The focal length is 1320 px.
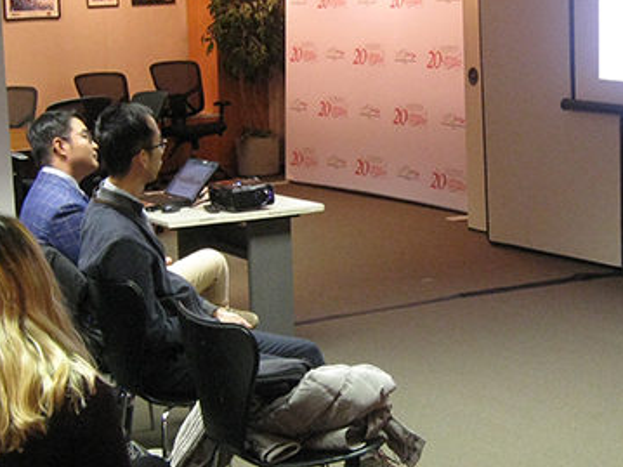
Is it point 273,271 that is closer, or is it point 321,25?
point 273,271

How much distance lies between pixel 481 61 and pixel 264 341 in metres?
4.80

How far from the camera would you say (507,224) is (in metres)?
8.57

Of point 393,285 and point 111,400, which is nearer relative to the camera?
point 111,400

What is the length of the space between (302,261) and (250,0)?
15.4 ft

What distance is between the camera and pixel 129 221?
4.05 metres

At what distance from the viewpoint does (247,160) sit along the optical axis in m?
13.0

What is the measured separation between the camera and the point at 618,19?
7354mm

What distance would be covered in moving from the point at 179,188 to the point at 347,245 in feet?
10.0

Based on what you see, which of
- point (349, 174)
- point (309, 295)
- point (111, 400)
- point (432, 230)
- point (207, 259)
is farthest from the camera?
point (349, 174)

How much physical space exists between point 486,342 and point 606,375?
783 mm

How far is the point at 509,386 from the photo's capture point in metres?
5.56

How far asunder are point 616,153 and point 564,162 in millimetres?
457

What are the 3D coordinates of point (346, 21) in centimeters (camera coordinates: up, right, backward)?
(186, 31, -1163)

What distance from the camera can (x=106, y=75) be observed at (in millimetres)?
13186

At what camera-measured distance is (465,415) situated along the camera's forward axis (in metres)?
5.18

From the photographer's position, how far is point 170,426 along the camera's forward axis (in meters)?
5.27

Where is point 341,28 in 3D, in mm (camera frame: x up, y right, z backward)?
(1808, 265, -11707)

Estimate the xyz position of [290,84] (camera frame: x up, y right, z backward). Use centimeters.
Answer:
(141, -19, -1256)

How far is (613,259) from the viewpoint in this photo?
7715mm

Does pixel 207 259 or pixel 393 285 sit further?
pixel 393 285

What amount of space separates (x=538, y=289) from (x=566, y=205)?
885mm

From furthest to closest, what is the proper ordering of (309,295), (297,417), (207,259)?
(309,295), (207,259), (297,417)
